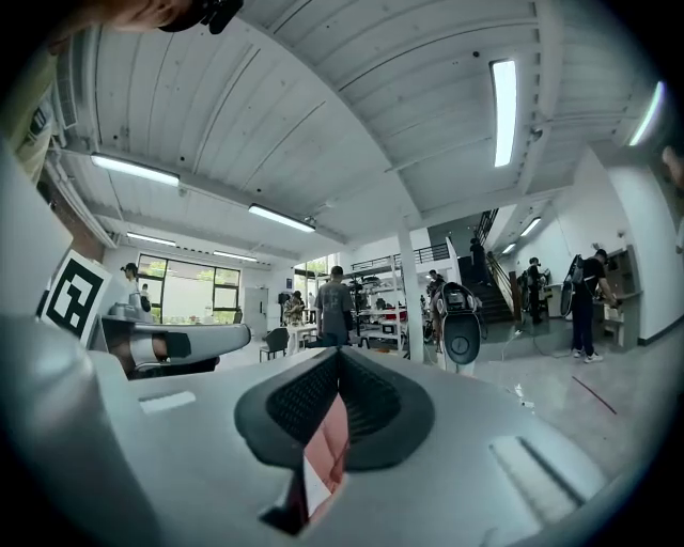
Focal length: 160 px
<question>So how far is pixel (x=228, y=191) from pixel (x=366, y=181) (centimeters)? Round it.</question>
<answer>196 cm</answer>
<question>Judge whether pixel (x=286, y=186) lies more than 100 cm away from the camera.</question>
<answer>yes</answer>
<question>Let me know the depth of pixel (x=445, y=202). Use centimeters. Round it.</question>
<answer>261 cm</answer>
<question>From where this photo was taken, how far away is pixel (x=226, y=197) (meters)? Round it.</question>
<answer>1.86 m</answer>
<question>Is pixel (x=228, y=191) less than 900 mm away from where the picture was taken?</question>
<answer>no</answer>
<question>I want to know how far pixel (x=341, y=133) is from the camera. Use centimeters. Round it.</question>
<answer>138 cm</answer>
